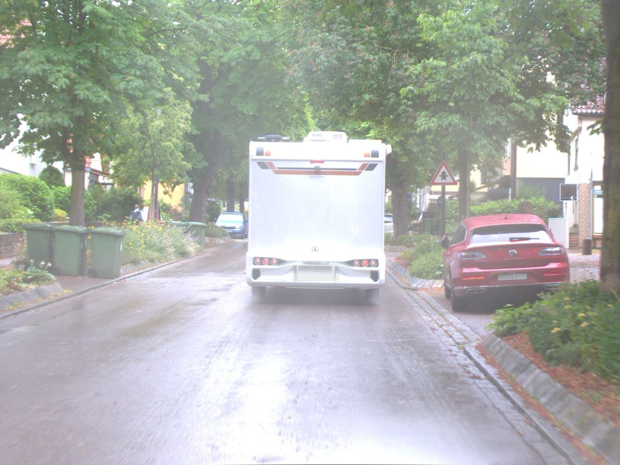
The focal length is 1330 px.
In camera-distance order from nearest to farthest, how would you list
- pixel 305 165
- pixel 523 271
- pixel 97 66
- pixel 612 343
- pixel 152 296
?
pixel 612 343, pixel 523 271, pixel 305 165, pixel 152 296, pixel 97 66

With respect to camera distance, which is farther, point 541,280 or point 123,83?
point 123,83

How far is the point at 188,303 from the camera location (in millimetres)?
21344

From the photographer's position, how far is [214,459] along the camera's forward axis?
8214mm

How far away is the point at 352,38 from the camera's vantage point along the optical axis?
32.2 meters

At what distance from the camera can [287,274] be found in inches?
822

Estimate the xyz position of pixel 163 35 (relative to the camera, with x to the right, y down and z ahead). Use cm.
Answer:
(-349, -466, 3170)

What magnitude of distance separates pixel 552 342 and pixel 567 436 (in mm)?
2784

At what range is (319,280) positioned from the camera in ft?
68.4

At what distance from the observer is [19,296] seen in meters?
20.5

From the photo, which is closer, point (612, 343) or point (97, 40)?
point (612, 343)

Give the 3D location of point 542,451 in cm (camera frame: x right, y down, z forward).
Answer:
(153, 144, 876)

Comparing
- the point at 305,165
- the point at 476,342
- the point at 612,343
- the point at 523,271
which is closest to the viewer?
the point at 612,343

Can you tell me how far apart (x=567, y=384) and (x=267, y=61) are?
46.9 metres

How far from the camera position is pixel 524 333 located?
1444cm

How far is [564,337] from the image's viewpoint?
37.0 feet

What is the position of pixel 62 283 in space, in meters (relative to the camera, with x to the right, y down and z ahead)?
(-4.30, 0.89, 23.17)

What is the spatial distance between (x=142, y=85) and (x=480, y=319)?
12.0 m

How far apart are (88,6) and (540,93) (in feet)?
37.3

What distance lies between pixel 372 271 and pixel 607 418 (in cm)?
1186

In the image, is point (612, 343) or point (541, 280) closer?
point (612, 343)

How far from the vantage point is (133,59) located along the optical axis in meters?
28.8

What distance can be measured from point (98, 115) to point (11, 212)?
32.8 ft
